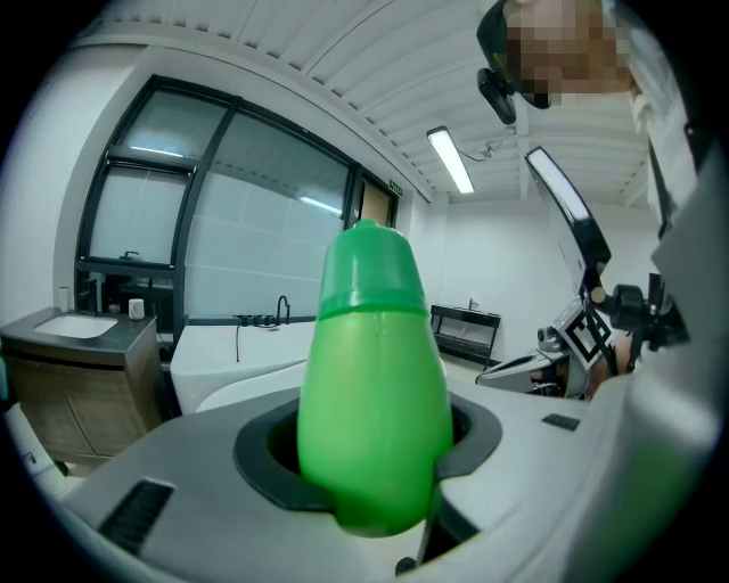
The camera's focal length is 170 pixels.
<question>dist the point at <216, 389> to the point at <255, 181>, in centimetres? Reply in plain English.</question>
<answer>The distance of the point at <216, 389> from the point at <255, 181> is about 160.1 cm.</answer>
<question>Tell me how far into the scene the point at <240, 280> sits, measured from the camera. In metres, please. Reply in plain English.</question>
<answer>In camera coordinates, the point at <240, 280> has a depth of 1.273 m.</answer>
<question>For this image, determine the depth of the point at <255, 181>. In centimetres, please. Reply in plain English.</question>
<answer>The depth of the point at <255, 181> is 123.6 cm.</answer>
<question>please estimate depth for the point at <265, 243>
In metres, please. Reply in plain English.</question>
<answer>The point at <265, 243> is at a depth of 1.390 m.</answer>
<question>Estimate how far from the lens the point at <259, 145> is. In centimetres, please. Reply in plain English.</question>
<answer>From where the picture was taken, the point at <259, 145> is about 116.5 cm away.</answer>
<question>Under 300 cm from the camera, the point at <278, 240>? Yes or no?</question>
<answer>Yes</answer>
